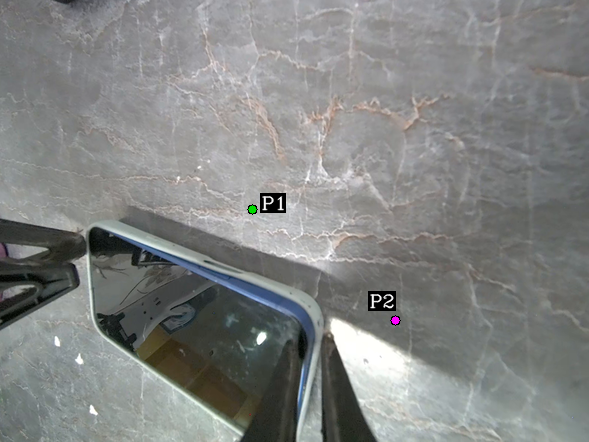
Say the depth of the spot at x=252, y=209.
11.9 centimeters
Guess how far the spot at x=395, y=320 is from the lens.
10.0 centimeters
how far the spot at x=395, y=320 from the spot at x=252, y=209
7.6 centimeters
